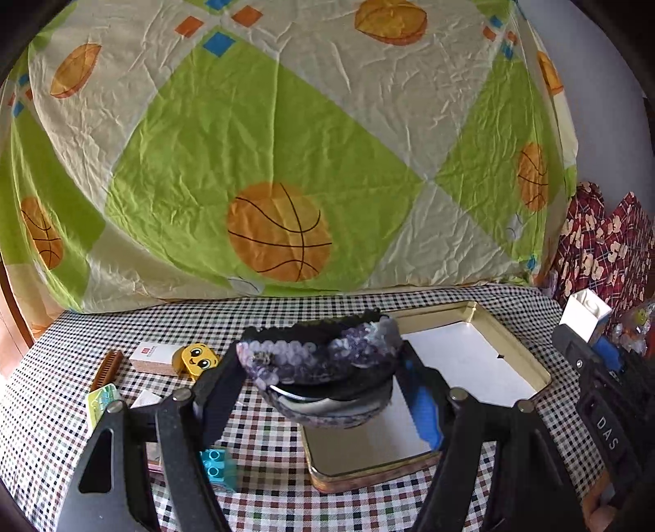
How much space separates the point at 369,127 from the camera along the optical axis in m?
0.311

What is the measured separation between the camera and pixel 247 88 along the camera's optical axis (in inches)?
10.18

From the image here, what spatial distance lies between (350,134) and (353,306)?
0.280 metres

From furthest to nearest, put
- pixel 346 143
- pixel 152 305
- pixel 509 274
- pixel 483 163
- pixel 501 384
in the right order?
1. pixel 509 274
2. pixel 152 305
3. pixel 483 163
4. pixel 346 143
5. pixel 501 384

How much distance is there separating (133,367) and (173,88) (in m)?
0.410

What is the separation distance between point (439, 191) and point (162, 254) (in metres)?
0.478

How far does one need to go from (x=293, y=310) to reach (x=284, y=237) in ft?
0.418

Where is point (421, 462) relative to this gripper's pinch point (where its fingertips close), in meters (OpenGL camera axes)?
(0.083, -0.114, -0.021)

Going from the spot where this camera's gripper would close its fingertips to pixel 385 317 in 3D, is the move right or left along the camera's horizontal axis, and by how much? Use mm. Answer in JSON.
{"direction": "right", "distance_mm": 29}

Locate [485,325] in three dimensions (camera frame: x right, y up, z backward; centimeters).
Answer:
(25.4, -7.1, -31.9)

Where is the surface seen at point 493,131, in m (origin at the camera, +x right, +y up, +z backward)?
(0.328, 0.282, -0.326)

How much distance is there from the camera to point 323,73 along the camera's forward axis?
26.5 cm

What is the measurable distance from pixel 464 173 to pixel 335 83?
0.264 m

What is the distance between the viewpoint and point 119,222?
0.317 metres

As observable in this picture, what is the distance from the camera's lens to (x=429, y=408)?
73 millimetres

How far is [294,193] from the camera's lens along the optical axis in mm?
340

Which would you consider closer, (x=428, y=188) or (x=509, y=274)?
(x=428, y=188)

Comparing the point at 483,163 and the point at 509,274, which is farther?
the point at 509,274

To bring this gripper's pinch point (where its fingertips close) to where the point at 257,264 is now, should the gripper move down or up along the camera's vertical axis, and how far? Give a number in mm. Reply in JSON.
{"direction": "up", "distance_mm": 58}

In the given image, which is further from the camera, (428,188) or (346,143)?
(428,188)

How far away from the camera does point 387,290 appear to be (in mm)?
451

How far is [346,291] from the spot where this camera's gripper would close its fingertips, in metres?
0.316

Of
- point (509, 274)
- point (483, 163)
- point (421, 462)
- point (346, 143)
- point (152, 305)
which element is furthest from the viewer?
point (509, 274)

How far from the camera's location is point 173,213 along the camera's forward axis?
320 millimetres

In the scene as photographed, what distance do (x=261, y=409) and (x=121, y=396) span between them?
19.7 cm

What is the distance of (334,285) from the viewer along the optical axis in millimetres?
426

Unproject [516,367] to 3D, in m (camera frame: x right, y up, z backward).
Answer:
(0.269, -0.120, -0.248)
